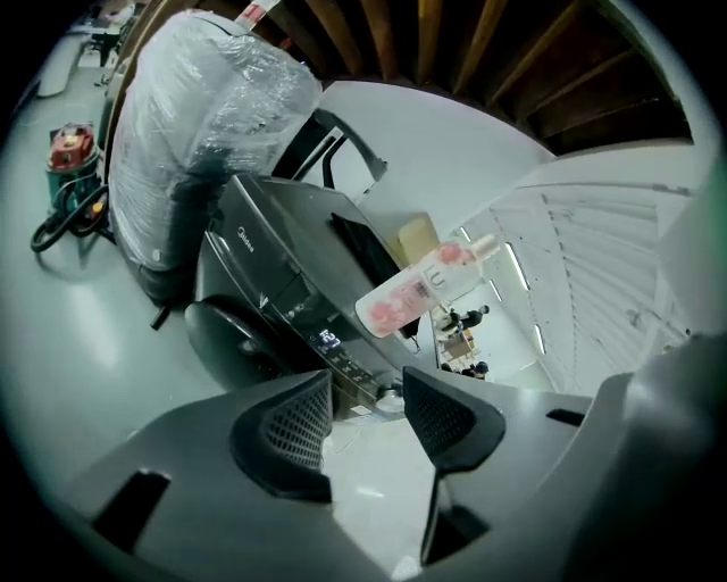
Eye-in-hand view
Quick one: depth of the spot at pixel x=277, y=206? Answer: Looks like 253 mm.
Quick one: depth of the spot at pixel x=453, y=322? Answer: Looks like 2846 mm.
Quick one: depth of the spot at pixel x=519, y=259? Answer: Looks like 2703 mm.
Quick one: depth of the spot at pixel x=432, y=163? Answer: Looks like 1132 mm.
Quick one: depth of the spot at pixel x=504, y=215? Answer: Looks like 2468 mm.
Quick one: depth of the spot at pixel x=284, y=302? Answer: Looks like 254 mm.
